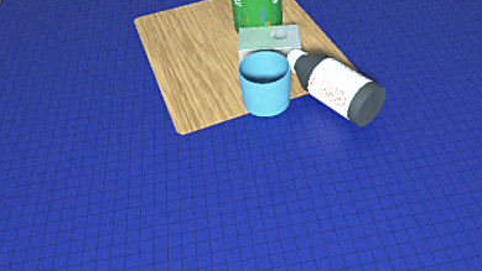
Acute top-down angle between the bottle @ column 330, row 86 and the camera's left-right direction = 50°
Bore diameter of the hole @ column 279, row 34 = 0.026 m
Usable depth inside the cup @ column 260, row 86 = 0.047 m
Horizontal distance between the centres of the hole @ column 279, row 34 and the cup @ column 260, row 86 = 0.103 m
